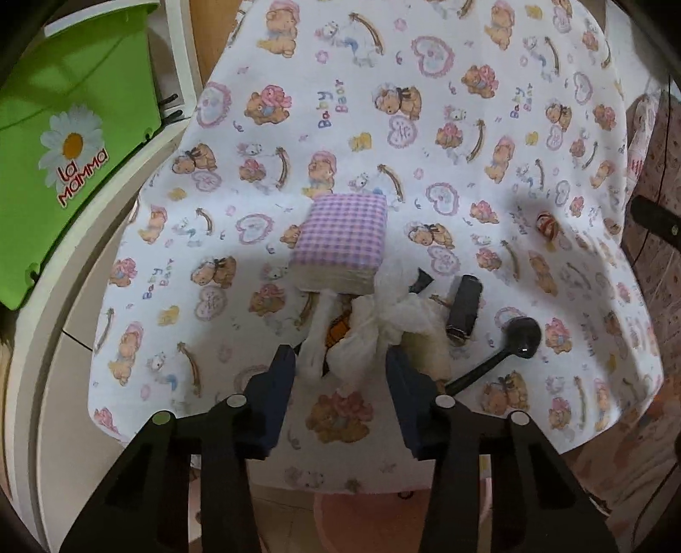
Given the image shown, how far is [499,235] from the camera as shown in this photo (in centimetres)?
20.0

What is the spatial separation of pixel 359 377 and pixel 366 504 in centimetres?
7.2

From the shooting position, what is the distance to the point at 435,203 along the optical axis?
219 millimetres

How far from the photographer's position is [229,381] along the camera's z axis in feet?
0.436

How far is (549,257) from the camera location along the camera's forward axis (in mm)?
188

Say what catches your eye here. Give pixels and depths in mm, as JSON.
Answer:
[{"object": "purple checked napkin pack", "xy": [341, 247], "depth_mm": 149}, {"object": "black spoon", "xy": [511, 345], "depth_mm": 141}, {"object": "teddy-bear cloth", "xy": [426, 128], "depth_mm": 177}, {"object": "dark cylinder", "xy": [464, 311], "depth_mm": 148}]

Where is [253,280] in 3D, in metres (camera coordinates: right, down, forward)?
(-0.059, -0.002, 0.173)

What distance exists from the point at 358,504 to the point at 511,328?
0.144m

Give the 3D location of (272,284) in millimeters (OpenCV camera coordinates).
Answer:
(-44, 1, 171)

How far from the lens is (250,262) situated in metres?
0.182

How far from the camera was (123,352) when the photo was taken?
0.447 ft

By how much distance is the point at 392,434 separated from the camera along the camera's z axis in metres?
0.118

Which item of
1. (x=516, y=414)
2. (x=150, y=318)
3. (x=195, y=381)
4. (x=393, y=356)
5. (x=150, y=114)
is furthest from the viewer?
(x=150, y=114)

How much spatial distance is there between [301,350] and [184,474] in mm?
95

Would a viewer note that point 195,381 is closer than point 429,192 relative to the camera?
Yes

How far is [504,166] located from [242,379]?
0.275 meters

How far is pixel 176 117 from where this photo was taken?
1.106 feet
